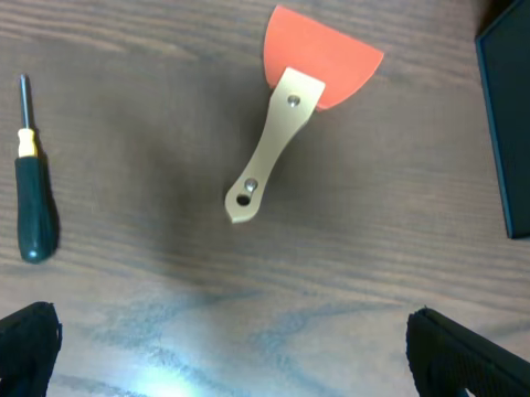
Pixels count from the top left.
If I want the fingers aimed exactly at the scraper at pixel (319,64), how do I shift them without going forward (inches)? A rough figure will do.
The move is 3 inches to the right and 2 inches up.
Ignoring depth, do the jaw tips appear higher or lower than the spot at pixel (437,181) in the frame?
In the frame, the jaw tips appear lower than the spot at pixel (437,181).
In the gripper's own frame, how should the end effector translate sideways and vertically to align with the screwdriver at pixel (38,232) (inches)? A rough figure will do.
To line the gripper up with the screwdriver at pixel (38,232) in its own frame, it should move 5 inches to the left and 2 inches down.
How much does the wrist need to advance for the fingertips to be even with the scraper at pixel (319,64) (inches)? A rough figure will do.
About 9 inches along the axis.
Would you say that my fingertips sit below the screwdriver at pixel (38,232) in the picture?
Yes.
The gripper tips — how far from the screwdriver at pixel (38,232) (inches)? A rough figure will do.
Around 8 inches to the screwdriver at pixel (38,232).
